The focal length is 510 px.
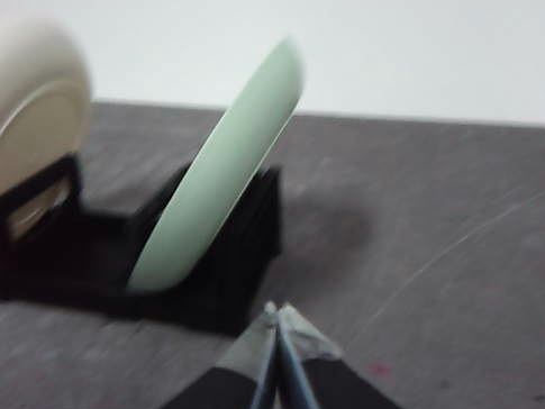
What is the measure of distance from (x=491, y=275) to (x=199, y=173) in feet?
0.860

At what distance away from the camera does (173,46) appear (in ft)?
2.628

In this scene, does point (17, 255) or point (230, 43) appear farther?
point (230, 43)

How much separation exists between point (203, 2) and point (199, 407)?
2.501ft

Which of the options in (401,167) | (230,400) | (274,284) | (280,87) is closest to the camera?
(230,400)

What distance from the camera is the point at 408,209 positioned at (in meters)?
0.497

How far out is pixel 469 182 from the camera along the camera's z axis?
21.79 inches

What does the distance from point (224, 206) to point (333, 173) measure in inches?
13.04

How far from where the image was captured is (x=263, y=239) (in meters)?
0.377

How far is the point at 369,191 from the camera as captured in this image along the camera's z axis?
537 millimetres

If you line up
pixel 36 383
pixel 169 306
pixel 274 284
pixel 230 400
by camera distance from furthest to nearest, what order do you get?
pixel 274 284 → pixel 169 306 → pixel 36 383 → pixel 230 400

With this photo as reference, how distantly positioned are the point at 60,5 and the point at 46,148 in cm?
52.5

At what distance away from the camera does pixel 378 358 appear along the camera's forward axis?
1.034 ft

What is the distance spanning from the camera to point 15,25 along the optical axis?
317 millimetres

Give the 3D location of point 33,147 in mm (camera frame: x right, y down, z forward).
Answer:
(-171, -40, 368)

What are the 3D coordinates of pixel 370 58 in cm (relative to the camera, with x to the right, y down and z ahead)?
(14.2, -21.1, 74.4)

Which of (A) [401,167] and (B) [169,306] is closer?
(B) [169,306]

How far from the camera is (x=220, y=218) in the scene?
0.896ft

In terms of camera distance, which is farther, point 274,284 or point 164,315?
point 274,284

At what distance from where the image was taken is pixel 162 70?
2.697ft

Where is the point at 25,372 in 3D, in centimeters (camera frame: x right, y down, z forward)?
(-15.0, 10.3, 30.8)

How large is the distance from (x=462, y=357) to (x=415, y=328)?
36 millimetres

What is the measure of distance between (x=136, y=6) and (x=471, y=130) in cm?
52.7
